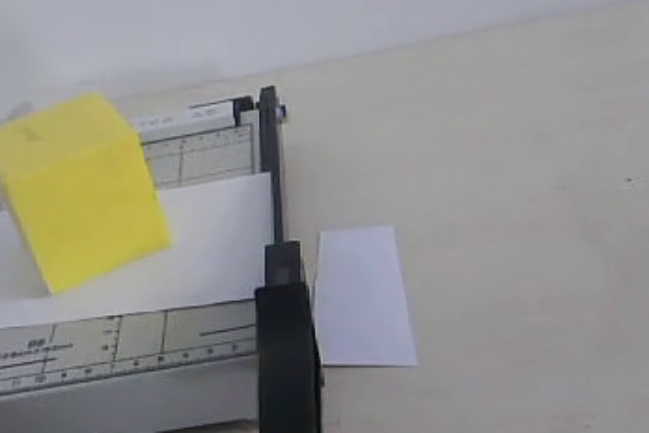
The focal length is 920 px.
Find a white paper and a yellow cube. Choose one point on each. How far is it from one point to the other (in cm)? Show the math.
White paper: pixel (198, 249), depth ~ 42.2 cm
Yellow cube: pixel (75, 193), depth ~ 39.5 cm
Offset in the image plane ~ 5.6 cm
Depth offset = 42.2 - 39.5 = 2.7 cm
Distance = sqrt(offset in the image plane**2 + depth offset**2) = sqrt(5.6**2 + 2.7**2) = 6.2 cm
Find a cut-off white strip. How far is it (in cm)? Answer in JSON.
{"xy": [362, 295], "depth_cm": 43.2}
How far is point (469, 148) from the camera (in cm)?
52.0
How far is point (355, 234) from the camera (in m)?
0.474
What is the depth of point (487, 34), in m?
0.640
